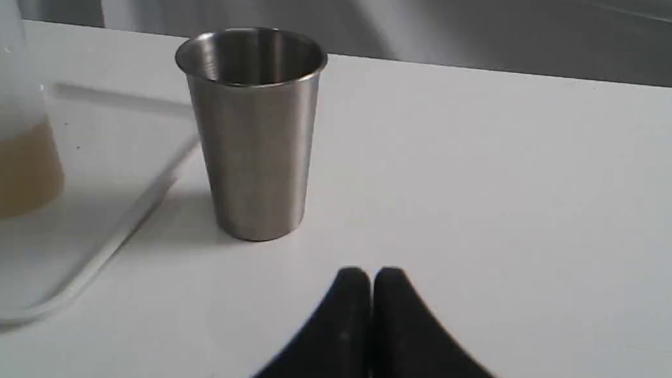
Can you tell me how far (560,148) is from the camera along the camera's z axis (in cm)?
53.6

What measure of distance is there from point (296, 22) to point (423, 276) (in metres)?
1.100

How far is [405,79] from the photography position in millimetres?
648

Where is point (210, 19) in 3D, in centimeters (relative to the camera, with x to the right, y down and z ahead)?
(-30.2, -40.9, 142.6)

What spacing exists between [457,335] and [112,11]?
131.9cm

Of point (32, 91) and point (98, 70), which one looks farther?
point (98, 70)

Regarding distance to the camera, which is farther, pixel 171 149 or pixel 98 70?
pixel 98 70

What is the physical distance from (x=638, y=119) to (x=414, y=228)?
318mm

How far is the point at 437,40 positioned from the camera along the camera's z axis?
1.343 m

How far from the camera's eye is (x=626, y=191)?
0.482 m

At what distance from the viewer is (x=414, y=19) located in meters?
1.321

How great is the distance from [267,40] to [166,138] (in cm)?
16.7

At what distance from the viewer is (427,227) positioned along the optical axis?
1.425ft

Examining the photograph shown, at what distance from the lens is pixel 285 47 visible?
39.4cm

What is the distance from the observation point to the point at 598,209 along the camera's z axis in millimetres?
462

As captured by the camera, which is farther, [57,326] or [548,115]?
[548,115]

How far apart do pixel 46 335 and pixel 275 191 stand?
15.3 centimetres

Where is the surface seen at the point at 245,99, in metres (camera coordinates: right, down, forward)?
(-0.051, -0.052, 0.338)

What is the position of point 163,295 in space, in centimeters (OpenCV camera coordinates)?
(-10.5, 6.5, 37.2)

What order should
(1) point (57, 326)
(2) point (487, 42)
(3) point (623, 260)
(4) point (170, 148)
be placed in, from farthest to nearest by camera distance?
(2) point (487, 42) > (4) point (170, 148) > (3) point (623, 260) > (1) point (57, 326)

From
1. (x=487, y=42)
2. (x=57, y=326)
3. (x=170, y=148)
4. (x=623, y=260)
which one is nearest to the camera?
(x=57, y=326)

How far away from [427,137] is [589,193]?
15.0 centimetres

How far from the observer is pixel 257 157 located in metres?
0.368
